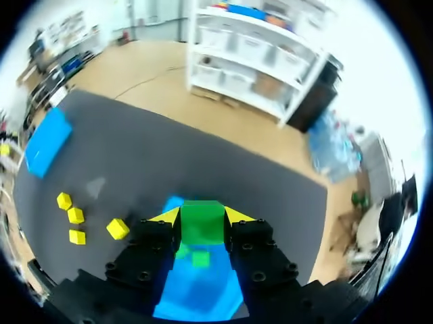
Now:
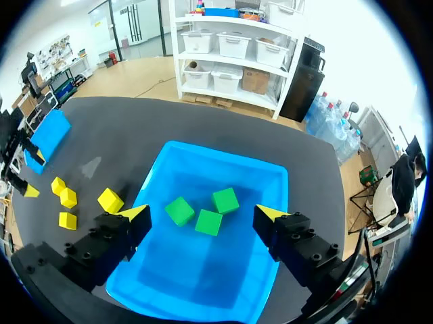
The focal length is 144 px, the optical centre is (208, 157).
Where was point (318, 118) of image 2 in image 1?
[323, 134]
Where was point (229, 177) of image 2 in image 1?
hidden
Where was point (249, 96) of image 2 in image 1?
[258, 100]
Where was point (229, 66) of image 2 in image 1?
[244, 67]
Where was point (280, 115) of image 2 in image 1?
[285, 123]
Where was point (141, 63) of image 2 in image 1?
[154, 46]
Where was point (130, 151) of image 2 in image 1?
[133, 176]
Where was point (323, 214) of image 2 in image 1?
[295, 255]
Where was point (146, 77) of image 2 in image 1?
[156, 62]
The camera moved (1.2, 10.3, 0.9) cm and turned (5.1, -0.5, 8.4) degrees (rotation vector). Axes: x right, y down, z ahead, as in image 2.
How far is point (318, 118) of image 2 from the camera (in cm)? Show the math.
Match in image 1: (323, 134)
Lens distortion: too large to triangulate
Estimated depth ≈ 105.1 cm
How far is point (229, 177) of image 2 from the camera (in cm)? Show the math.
Match in image 1: hidden, so can't triangulate
Estimated depth ≈ 20.6 cm
